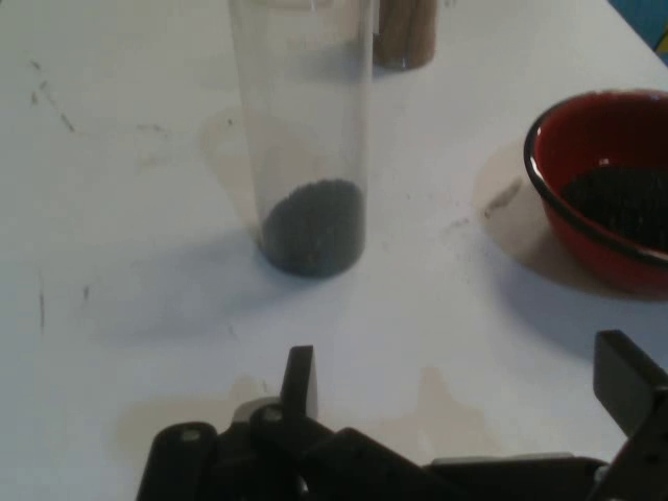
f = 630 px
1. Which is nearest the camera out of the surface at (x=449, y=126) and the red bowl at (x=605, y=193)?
Between the red bowl at (x=605, y=193) and the surface at (x=449, y=126), the nearer to the camera turns out to be the red bowl at (x=605, y=193).
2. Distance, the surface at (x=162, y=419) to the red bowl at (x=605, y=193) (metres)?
The vector from the surface at (x=162, y=419) to the red bowl at (x=605, y=193) has a length of 0.276 m.
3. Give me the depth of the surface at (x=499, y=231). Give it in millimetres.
The camera sees the surface at (x=499, y=231) at a depth of 392 mm.
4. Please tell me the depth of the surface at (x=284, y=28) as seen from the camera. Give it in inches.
The surface at (x=284, y=28) sits 10.1 in from the camera.
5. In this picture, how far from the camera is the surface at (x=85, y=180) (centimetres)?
The distance from the camera to the surface at (x=85, y=180) is 42.2 cm.
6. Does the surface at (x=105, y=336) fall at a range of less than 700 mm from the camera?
yes
